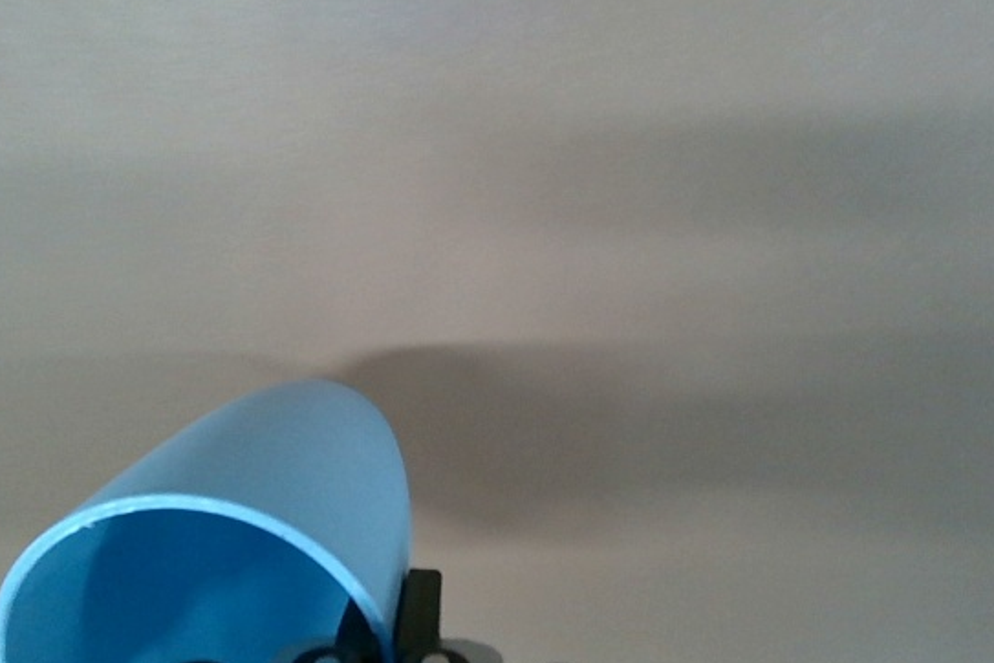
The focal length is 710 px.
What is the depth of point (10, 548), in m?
0.29
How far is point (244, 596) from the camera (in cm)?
20.0
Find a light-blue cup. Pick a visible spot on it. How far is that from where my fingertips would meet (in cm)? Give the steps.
Where the fingertips would meet: at (402, 612), depth ≈ 16.4 cm
Light-blue cup: at (227, 552), depth ≈ 20.6 cm
Ahead = object depth - fingertip depth = 20.6 - 16.4 = 4.2 cm
Right of the fingertips ≈ -5.4 cm
Down from the fingertips ≈ -0.2 cm
Distance = √(ahead² + right² + down²) = √(4.2² + (-5.4)² + (-0.2)²) = 6.8 cm
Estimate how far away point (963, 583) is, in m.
0.26
